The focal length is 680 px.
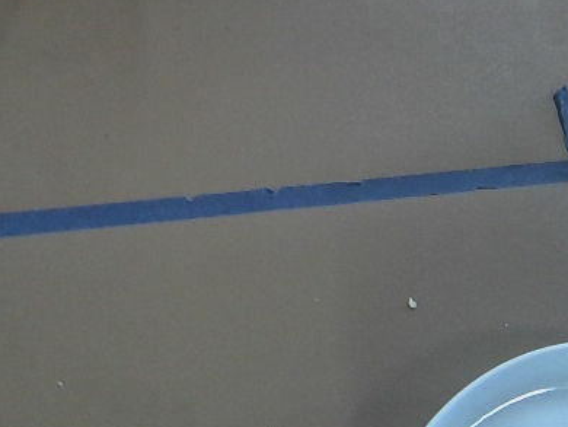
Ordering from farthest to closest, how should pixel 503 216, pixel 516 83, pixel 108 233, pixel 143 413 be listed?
pixel 516 83 > pixel 503 216 > pixel 108 233 > pixel 143 413

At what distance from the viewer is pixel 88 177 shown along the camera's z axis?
0.846ft

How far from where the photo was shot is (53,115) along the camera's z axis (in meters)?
0.265

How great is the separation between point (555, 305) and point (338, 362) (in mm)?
89

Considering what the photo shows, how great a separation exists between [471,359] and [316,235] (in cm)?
7.3

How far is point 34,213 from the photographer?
25.1 cm

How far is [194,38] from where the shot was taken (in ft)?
0.934

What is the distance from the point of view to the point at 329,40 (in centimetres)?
29.2

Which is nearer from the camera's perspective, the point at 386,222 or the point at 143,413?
the point at 143,413

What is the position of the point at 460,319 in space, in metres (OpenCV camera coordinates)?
(0.067, 0.040, 0.255)

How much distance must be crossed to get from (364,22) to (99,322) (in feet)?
0.552

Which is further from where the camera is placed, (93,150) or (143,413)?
(93,150)

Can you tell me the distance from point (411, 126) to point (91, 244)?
13.6 centimetres

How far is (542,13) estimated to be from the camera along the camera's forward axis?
31.0 cm

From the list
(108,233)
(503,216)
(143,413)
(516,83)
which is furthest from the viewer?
(516,83)

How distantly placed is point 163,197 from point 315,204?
0.058 meters

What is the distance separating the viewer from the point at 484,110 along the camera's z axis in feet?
0.946

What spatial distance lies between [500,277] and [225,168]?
0.115 m

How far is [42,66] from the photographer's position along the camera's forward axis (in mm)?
272

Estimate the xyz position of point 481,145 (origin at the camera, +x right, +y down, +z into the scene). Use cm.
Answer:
(8.3, -2.9, 28.2)

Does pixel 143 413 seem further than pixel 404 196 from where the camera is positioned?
No

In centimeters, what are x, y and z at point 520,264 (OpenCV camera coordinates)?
(9.3, 2.0, 26.5)

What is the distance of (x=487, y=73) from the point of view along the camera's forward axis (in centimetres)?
29.5
